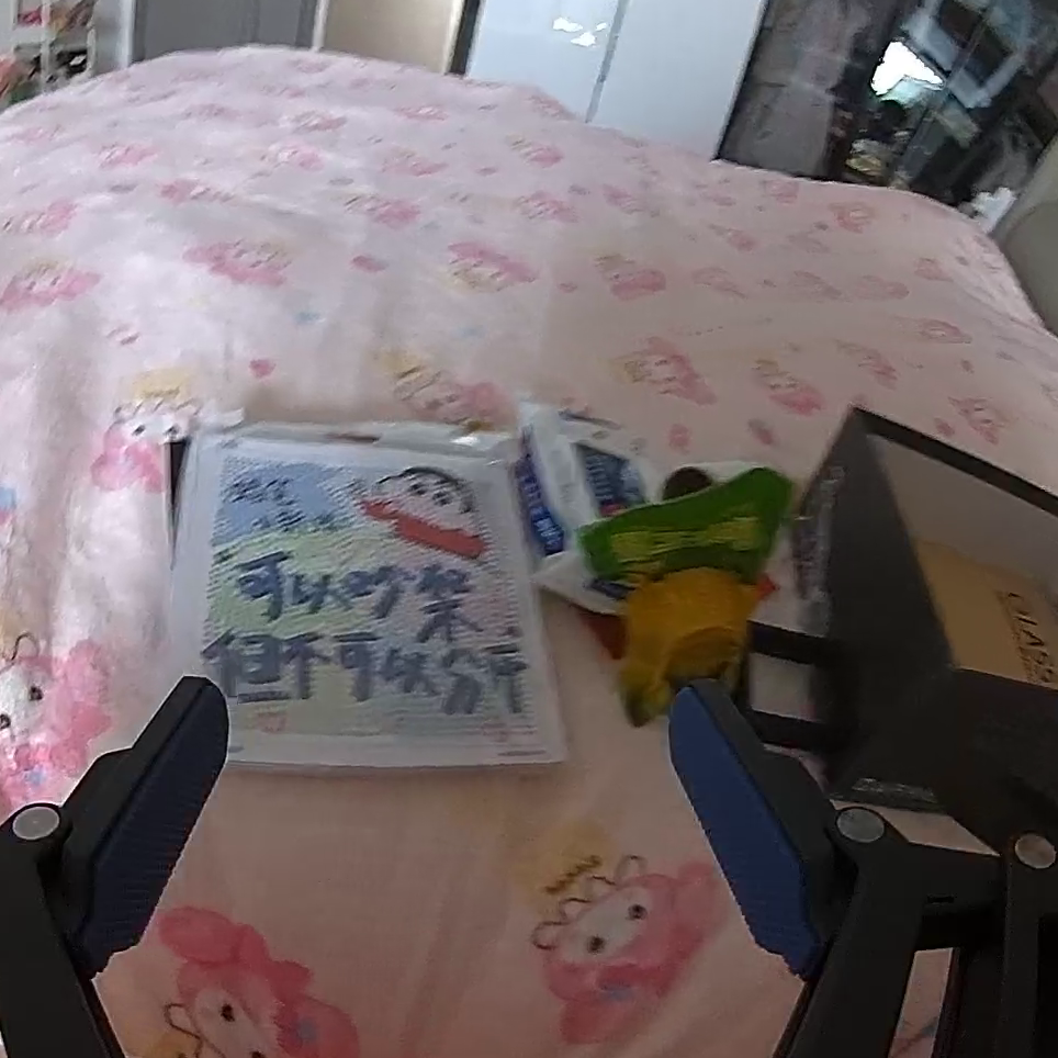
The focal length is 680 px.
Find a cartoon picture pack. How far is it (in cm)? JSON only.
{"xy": [367, 610], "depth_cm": 29.2}
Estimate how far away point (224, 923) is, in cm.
20.5
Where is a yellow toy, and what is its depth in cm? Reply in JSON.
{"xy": [685, 632], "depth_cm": 30.2}
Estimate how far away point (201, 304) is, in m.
0.453
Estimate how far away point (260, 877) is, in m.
0.221
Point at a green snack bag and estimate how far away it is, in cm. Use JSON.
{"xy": [685, 533], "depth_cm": 31.2}
